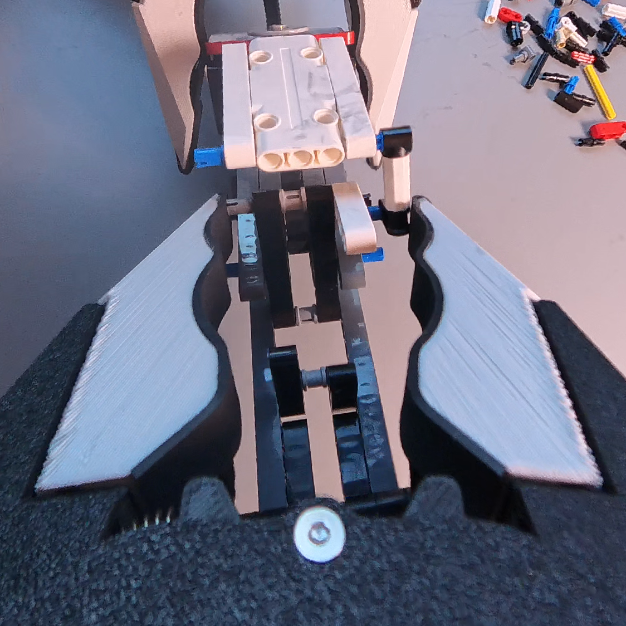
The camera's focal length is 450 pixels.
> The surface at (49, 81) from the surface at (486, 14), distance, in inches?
10 inches
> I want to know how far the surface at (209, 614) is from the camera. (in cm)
5 centimetres
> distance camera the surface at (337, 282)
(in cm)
14 centimetres
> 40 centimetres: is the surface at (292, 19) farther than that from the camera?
no
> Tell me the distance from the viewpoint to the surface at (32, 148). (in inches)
8 inches
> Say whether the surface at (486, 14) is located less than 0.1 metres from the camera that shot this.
no
